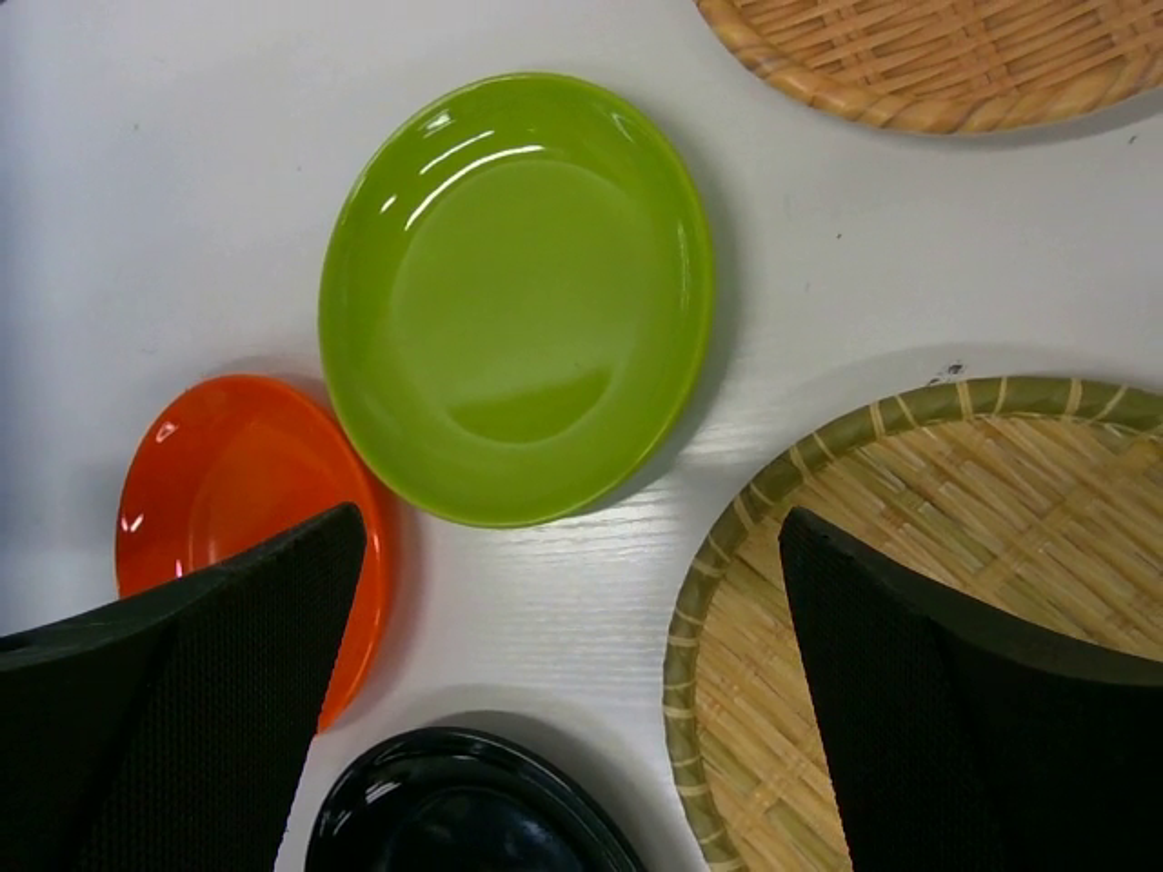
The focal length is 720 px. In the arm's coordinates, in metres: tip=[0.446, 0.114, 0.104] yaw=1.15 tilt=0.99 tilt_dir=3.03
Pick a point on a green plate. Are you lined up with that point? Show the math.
Green plate: pixel (518, 291)
Going straight down, the gripper lands at: (693, 504)
Offset right in the image ≈ -0.060 m
Offset up in the image ≈ 0.072 m
Image right, in the arm's axes = (cos(yaw), sin(yaw)) = (cos(1.15), sin(1.15)) = (0.408, 0.913)
Image up, in the arm's axes = (-sin(yaw), cos(yaw)) = (-0.913, 0.408)
Move = offset right × image right + offset up × image up = -0.060 × (0.408, 0.913) + 0.072 × (-0.913, 0.408) = (-0.090, -0.025) m
Goal = tip + move = (0.446, 0.114) + (-0.090, -0.025) = (0.356, 0.089) m
Length of the move = √((-0.090)² + (-0.025)²) = 0.093 m
Lined up (within 0.02 m)? 0.093 ≥ 0.02, so no
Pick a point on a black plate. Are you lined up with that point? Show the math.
Black plate: pixel (442, 798)
Going straight down, the gripper lands at: (693, 504)
Offset right in the image ≈ -0.090 m
Offset up in the image ≈ -0.105 m
Image right, in the arm's axes = (cos(yaw), sin(yaw)) = (cos(1.15), sin(1.15)) = (0.408, 0.913)
Image up, in the arm's axes = (-sin(yaw), cos(yaw)) = (-0.913, 0.408)
Move = offset right × image right + offset up × image up = -0.090 × (0.408, 0.913) + (-0.105) × (-0.913, 0.408) = (0.059, -0.125) m
Goal = tip + move = (0.446, 0.114) + (0.059, -0.125) = (0.505, -0.011) m
Length of the move = √(0.059² + (-0.125)²) = 0.138 m
Lined up (within 0.02 m)? 0.138 ≥ 0.02, so no
